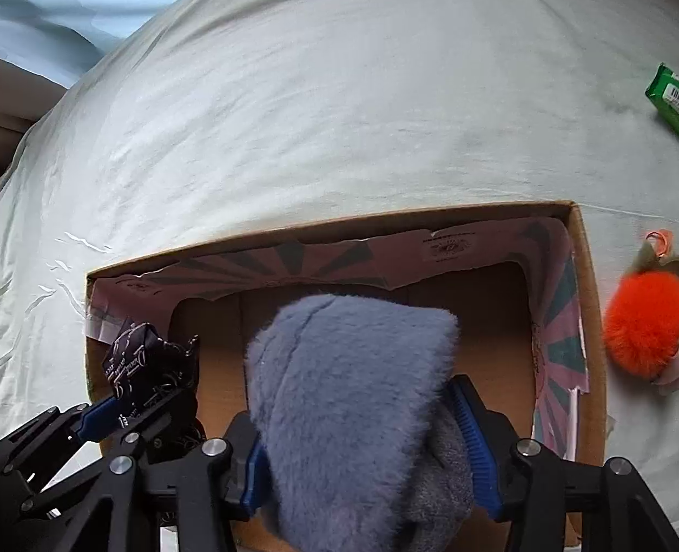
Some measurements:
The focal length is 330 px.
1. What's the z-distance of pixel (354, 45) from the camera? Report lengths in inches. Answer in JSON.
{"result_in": 10}
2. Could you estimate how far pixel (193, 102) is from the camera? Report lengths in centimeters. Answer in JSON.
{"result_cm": 31}
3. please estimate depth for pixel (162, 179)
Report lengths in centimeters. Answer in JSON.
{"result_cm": 31}
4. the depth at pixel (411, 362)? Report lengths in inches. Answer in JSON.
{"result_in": 3}
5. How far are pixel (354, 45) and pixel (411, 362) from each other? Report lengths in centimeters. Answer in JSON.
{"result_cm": 31}
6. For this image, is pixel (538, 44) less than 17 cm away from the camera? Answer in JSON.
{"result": false}
